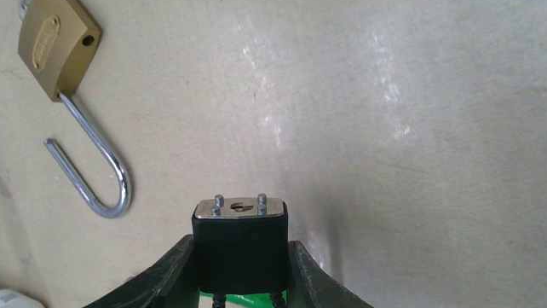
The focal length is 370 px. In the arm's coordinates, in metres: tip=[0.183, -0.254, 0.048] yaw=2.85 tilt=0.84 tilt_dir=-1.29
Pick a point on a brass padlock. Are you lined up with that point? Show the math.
Brass padlock: at (60, 31)
Spot straight below the gripper: (244, 248)
Error right in the picture ≈ -0.135 m
Error up in the picture ≈ 0.102 m
Picture right, in the arm's axes = (cos(yaw), sin(yaw)) = (cos(2.85), sin(2.85)) = (-0.958, 0.287)
Picture up, in the arm's axes = (-sin(yaw), cos(yaw)) = (-0.287, -0.958)
Move = error right × picture right + error up × picture up = -0.135 × (-0.958, 0.287) + 0.102 × (-0.287, -0.958) = (0.100, -0.136) m
New position = tip + move = (0.183, -0.254) + (0.100, -0.136) = (0.283, -0.390) m
Length of the move = √(0.100² + (-0.136)²) = 0.169 m
Lined up (within 0.02 m)? 0.169 ≥ 0.02, so no
